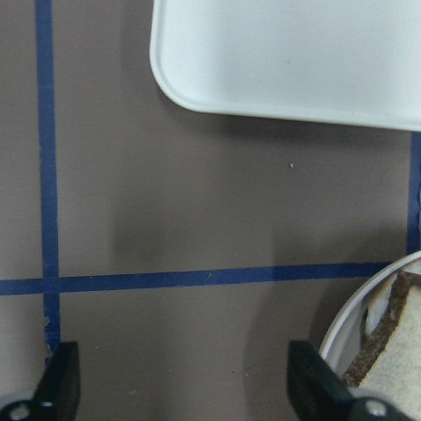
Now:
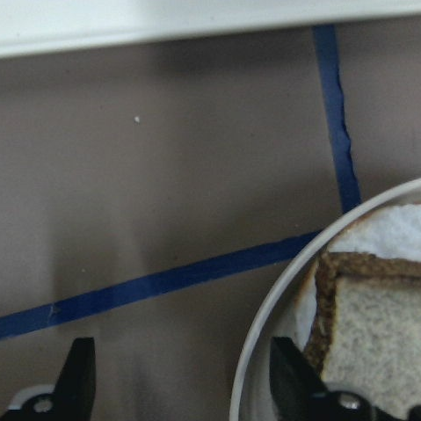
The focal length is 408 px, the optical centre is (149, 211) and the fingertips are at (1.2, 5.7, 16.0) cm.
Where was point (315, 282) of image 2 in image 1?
[391, 289]
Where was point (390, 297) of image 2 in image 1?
out of view
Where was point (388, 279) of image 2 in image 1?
out of view
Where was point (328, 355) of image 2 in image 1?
[393, 333]
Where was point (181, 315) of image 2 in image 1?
[288, 297]
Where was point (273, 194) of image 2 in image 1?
[364, 232]
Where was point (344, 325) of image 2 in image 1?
[407, 316]
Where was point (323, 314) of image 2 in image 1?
[394, 307]
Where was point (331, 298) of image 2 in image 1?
[403, 297]
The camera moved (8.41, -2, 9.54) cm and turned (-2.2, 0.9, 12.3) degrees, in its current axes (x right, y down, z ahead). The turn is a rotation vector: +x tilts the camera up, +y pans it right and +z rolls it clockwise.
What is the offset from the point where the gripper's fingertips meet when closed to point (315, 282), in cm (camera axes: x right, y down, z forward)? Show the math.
Match in image 1: (391, 289)
Lens distortion: small
Without the rotation = (391, 289) rotated by (2.2, -0.9, -12.3) degrees = (391, 221)
Parallax in x = 391 − 315 = 76 px
Pixels from centre = 391 − 149 = 242 px
Depth = (focal length × move right − pixels from centre × move ahead) ÷ parallax = (408 × 8.41 − 242 × 9.54) ÷ 76 = (3431.28 − 2308.68) ÷ 76 = 1122.6 ÷ 76 = 14.8 cm
Right of the camera = (x − centre x) × depth ÷ focal length = (315 − 149) × 14.8 ÷ 408 = 6.0 cm
Down from the camera = (y − centre y) × depth ÷ focal length = (282 − 211) × 14.8 ÷ 408 = 2.6 cm
From the fingertips = (right, down, depth) − fingertips = (6.0, 2.6, 14.8) − (1.2, 5.7, 16.0) = (4.8, -3.1, -1.2) cm
Would the fingertips close on that exact spot? no
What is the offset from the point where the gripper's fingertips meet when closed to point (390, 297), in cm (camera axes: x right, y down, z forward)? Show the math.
Match in image 1: out of view, so can't triangulate
Depth by eye ≈ 14.1 cm
Right of the camera = (x − centre x) × depth ÷ focal length = (390 − 149) × 14.1 ÷ 408 = 8.3 cm
Down from the camera = (y − centre y) × depth ÷ focal length = (297 − 211) × 14.1 ÷ 408 = 3.0 cm
From the fingertips = (right, down, depth) − fingertips = (8.3, 3.0, 14.1) − (1.2, 5.7, 16.0) = (7.1, -2.7, -1.9) cm
Would the fingertips close on that exact spot? no
